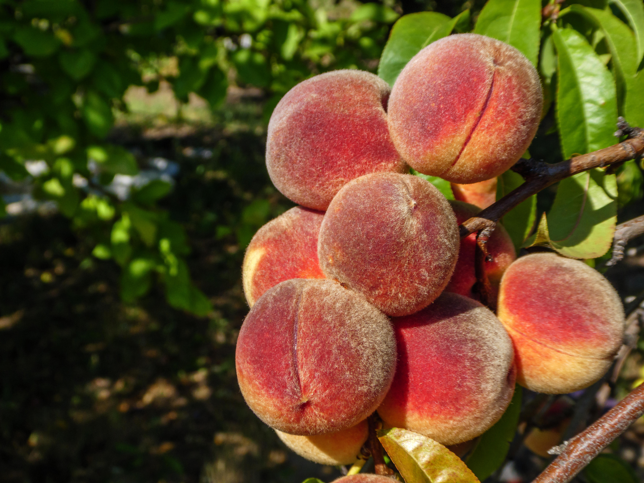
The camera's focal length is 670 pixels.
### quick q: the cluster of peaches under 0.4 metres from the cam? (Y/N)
Y

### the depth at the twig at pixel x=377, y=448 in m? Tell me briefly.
About 0.294 metres.

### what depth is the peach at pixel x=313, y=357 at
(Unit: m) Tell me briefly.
Roughly 0.258 metres from the viewpoint.

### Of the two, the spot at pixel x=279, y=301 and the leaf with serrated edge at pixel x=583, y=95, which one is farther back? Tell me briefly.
the leaf with serrated edge at pixel x=583, y=95

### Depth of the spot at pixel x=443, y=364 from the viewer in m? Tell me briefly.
0.273 metres or so.

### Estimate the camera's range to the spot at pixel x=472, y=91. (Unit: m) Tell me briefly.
Estimated at 0.267 metres.

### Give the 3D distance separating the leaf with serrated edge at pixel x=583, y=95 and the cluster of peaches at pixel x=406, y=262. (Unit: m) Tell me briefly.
Just about 0.148 metres.

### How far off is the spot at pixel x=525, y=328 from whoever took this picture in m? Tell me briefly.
Approximately 0.290 metres.

